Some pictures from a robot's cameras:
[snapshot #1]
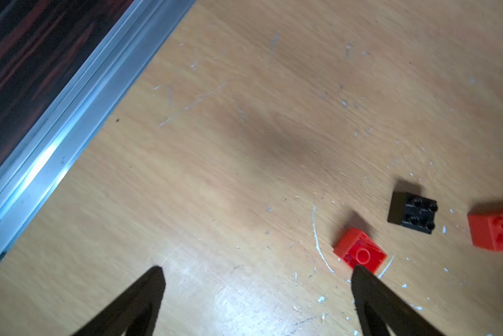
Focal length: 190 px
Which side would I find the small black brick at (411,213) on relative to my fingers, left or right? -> Right, judging by the image.
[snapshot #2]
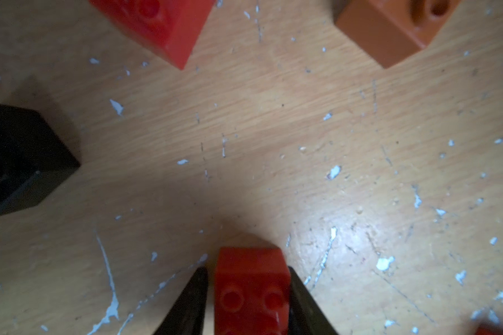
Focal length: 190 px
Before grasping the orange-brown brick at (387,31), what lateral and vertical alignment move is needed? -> 0.056 metres right and 0.100 metres up, roughly.
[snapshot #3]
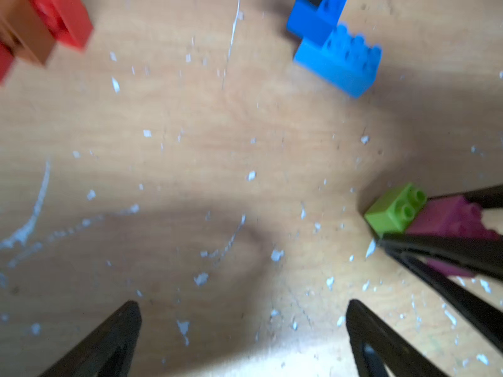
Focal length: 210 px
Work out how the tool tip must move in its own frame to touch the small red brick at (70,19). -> Approximately 0.100 metres left, 0.116 metres up and 0.092 metres forward.
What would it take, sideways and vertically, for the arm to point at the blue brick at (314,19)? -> 0.052 metres right and 0.121 metres up to line up with the blue brick at (314,19).
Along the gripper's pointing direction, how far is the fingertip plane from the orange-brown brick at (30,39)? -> Roughly 0.083 metres ahead of the tips.
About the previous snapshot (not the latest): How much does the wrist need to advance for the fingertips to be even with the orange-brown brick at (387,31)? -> 0.024 metres or so.
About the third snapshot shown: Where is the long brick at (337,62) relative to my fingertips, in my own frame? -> Go 0.075 metres right, 0.097 metres up and 0.123 metres forward.
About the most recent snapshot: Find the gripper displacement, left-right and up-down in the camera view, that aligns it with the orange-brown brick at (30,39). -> The move is 0.119 metres left and 0.106 metres up.
